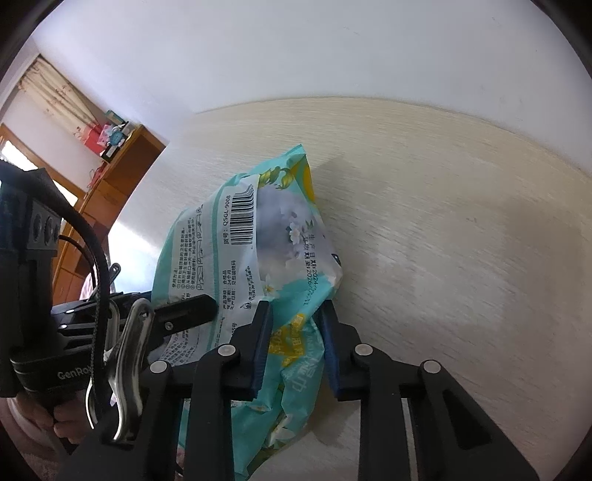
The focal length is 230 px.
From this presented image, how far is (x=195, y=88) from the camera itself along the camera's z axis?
0.33 metres

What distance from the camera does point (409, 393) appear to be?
6.3cm

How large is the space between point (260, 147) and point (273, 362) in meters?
0.23

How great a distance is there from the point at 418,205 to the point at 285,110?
0.21m

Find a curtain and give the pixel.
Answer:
(56, 96)

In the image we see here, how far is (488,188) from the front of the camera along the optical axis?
0.408ft

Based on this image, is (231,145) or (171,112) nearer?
(231,145)

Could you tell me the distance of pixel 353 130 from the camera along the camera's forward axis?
0.20 m

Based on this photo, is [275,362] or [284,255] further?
[284,255]

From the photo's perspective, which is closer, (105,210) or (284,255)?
(284,255)

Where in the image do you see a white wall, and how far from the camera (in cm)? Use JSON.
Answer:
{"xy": [296, 55], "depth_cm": 16.7}

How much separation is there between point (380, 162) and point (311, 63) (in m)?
0.13

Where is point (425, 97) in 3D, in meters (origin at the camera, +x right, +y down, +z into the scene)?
(0.112, -0.131, 0.143)

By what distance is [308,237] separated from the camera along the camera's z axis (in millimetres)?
134

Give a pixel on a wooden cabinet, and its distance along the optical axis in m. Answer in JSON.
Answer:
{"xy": [107, 185], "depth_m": 1.206}

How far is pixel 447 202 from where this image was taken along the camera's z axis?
0.457ft

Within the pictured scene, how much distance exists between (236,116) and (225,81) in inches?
2.53

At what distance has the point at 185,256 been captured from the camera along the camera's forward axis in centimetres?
14.8

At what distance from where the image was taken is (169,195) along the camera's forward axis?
0.991 feet

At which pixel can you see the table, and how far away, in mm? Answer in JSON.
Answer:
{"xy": [444, 222], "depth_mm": 136}

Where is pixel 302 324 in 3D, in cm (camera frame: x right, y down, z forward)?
(0.2, 4.0, 11.3)
